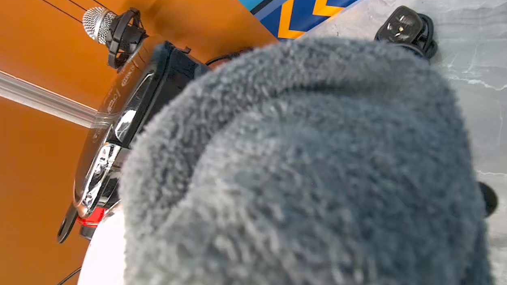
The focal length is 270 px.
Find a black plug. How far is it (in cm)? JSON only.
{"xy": [406, 25], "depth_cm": 32.0}
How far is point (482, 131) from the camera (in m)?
0.270
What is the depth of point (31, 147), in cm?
70.7
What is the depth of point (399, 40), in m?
0.325
